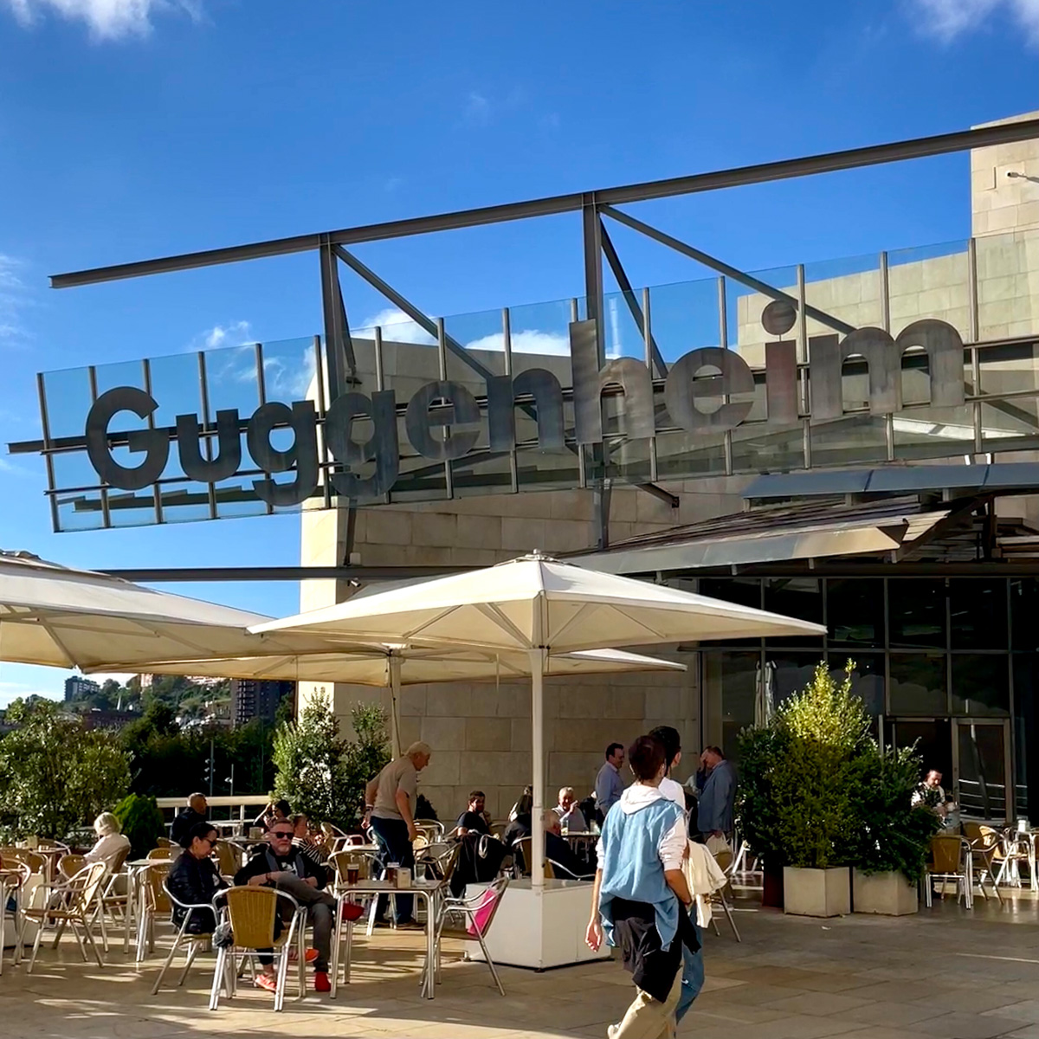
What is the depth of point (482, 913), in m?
8.625
